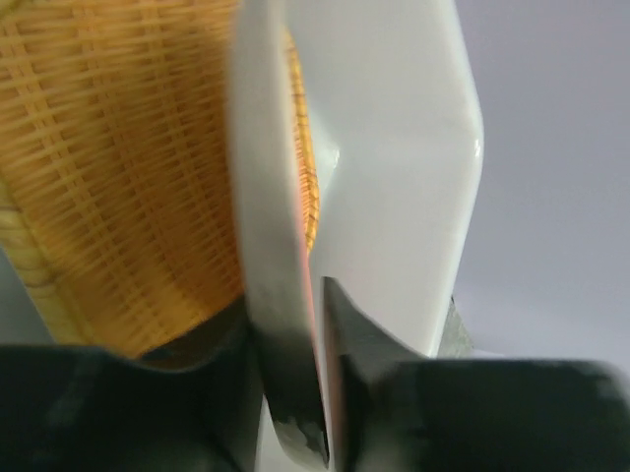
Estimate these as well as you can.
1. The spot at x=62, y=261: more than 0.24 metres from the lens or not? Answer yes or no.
No.
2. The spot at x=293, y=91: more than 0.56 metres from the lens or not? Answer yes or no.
No.
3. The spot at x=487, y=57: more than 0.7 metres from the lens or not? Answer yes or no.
No.
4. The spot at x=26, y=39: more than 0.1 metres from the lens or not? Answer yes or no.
Yes.
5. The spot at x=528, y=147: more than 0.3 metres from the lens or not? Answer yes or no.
Yes.
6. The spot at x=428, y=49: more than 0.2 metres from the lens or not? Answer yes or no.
Yes.
